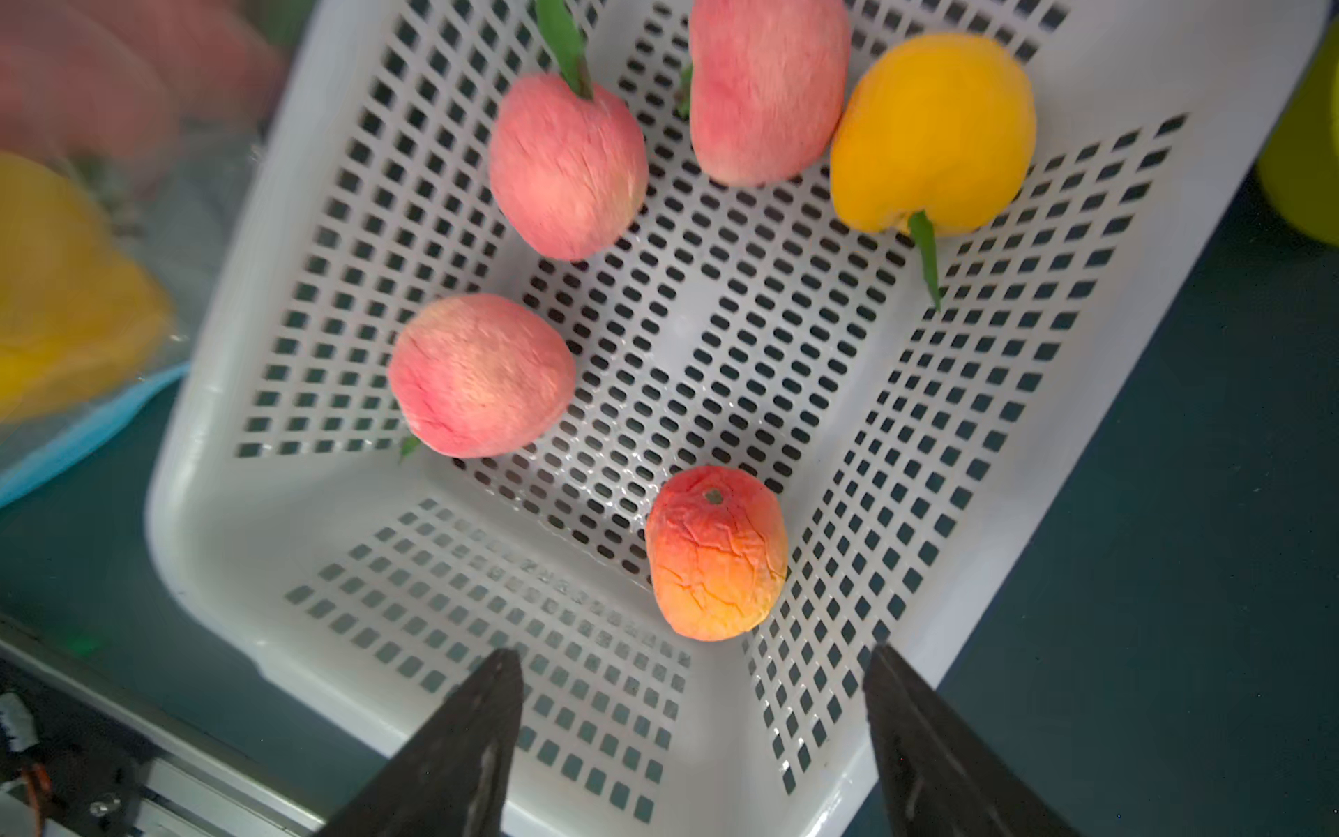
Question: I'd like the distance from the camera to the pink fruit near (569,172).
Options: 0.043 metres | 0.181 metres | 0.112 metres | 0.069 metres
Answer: 0.181 metres

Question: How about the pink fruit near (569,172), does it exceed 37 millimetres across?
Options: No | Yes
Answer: Yes

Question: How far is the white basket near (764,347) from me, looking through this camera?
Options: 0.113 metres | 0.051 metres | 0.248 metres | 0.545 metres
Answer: 0.248 metres

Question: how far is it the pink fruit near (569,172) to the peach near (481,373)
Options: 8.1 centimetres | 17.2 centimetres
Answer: 8.1 centimetres

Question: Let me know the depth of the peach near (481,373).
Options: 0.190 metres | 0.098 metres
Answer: 0.190 metres

